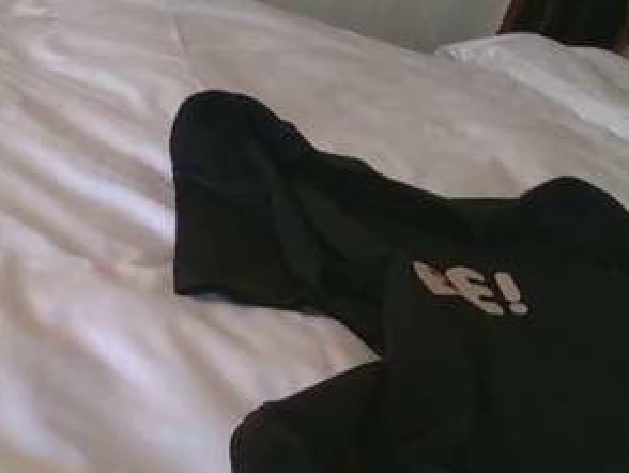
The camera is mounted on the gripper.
[request] Measure how far the spot at (612, 63) and the spot at (486, 264) are from each other. Measure in cm. Just the number.
[reply] 139.4
[request] Am I right that the spot at (486, 264) is closer to the camera than the spot at (612, 63), or not?
[reply] Yes
[request] Camera distance of the spot at (37, 431)? Measure in cm. Just the number.
[reply] 34.9
[request] Find the depth of the spot at (296, 114). Measure in cm. Just the number.
[reply] 96.9
[request] How far does the spot at (43, 236) lie from the point of view of this shot? Measure in cm. Just the number.
[reply] 51.9
[request] Do you think the spot at (9, 285) or the spot at (443, 125) is closer to the camera?
[reply] spot at (9, 285)
[request] Roughly how far is the spot at (43, 236) from the spot at (37, 431) in the actual scene? Measure in cm. Just the number.
[reply] 19.7
